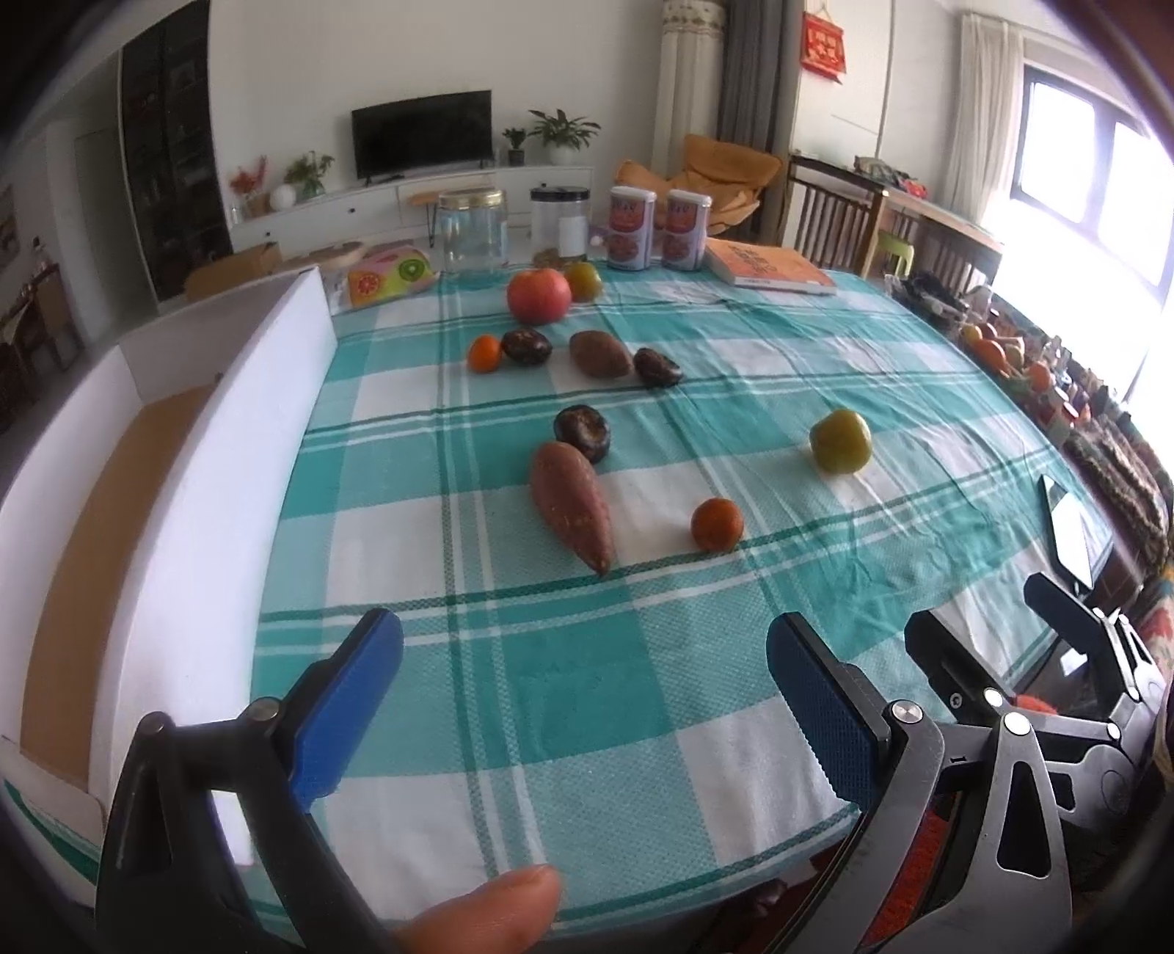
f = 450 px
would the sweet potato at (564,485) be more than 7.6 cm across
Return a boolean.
false

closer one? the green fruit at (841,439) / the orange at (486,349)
green fruit

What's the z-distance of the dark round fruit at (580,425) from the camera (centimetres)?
30.2

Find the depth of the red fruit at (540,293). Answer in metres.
0.431

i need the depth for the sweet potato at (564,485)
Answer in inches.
10.1

